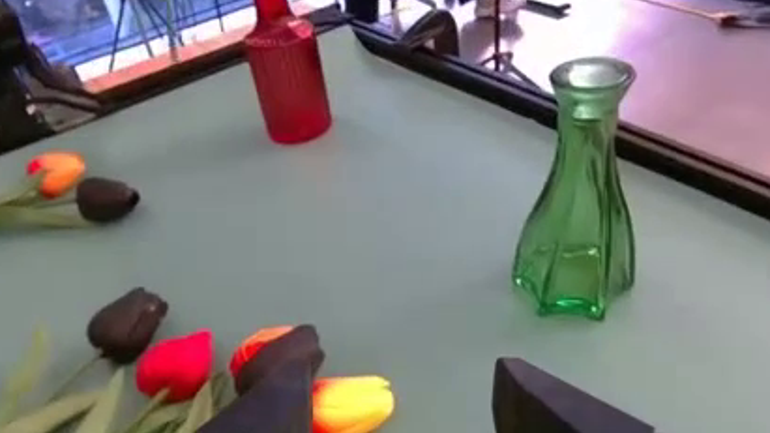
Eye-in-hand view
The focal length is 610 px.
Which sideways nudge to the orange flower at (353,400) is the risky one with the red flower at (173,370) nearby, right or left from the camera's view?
left
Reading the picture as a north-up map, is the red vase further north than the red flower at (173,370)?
yes
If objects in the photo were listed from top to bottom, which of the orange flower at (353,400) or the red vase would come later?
the orange flower
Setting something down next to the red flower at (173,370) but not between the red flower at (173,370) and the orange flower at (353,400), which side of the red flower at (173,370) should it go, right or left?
left
